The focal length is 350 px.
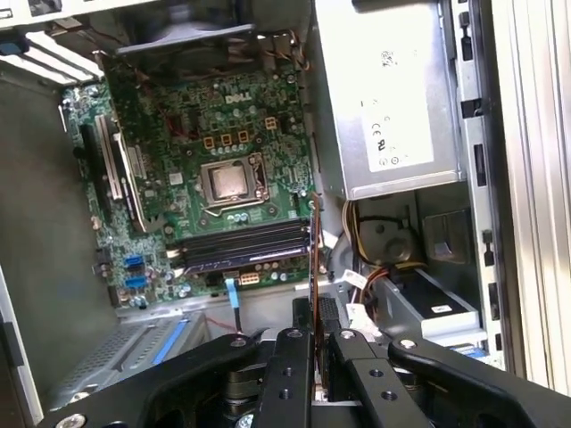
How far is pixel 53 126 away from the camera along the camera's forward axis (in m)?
0.349

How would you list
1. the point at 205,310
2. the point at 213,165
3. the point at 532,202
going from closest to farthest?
the point at 532,202 → the point at 213,165 → the point at 205,310

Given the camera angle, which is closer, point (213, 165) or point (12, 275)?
point (12, 275)

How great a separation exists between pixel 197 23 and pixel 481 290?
0.256 m

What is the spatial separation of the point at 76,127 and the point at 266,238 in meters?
0.232

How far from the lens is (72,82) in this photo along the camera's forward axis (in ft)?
1.181

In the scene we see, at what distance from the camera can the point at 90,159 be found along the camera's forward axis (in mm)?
368

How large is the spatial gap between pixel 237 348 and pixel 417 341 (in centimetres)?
5.8

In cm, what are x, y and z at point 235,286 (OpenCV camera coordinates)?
(-5.4, 7.3, 37.4)

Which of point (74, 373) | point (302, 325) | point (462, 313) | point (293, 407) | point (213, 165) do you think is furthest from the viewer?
point (213, 165)

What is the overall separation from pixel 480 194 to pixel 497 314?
0.273 ft

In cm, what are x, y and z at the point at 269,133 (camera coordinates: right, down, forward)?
(-1.7, -8.9, 37.0)

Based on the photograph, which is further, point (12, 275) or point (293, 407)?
point (12, 275)

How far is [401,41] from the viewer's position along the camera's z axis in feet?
0.730

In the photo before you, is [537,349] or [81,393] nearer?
[537,349]

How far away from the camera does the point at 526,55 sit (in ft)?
0.678

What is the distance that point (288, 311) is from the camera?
0.411m

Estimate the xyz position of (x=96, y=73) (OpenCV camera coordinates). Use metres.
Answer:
(-0.188, -0.144, 0.348)

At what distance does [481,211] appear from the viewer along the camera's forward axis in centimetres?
22.8

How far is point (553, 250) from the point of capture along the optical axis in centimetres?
22.0

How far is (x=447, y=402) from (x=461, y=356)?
14 millimetres

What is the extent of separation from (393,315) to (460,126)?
0.584 ft

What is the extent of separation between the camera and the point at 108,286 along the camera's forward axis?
388mm
